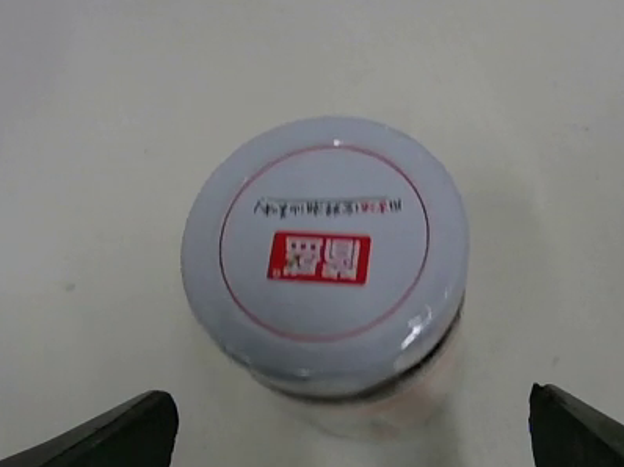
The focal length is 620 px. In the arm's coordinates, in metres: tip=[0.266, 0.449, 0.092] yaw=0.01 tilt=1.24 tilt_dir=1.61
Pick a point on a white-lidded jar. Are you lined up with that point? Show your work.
White-lidded jar: at (326, 238)
Spot straight below the gripper: (351, 402)
Offset right in the image ≈ -0.001 m
Offset up in the image ≈ 0.026 m
Image right, in the arm's axes = (cos(yaw), sin(yaw)) = (cos(0.01), sin(0.01)) = (1.000, 0.010)
Image up, in the arm's axes = (-sin(yaw), cos(yaw)) = (-0.010, 1.000)
Move = offset right · image right + offset up · image up = -0.001 · (1.000, 0.010) + 0.026 · (-0.010, 1.000) = (-0.001, 0.026) m
New position = tip + move = (0.266, 0.449) + (-0.001, 0.026) = (0.265, 0.475) m
Distance to move = √((-0.001)² + 0.026²) = 0.026 m
Lined up (within 0.02 m)? 0.026 ≥ 0.02, so no
